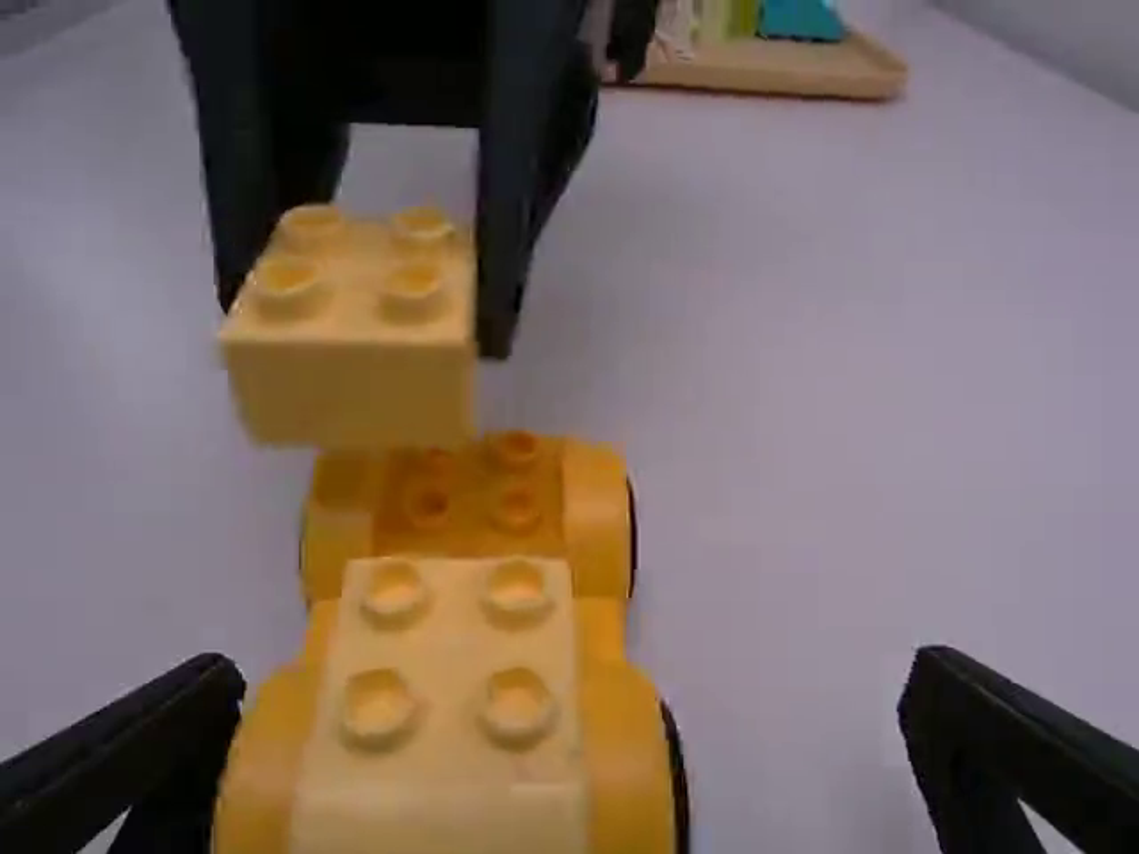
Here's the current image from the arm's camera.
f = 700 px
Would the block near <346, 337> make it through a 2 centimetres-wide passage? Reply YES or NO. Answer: NO
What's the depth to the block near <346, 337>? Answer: 8.9 centimetres
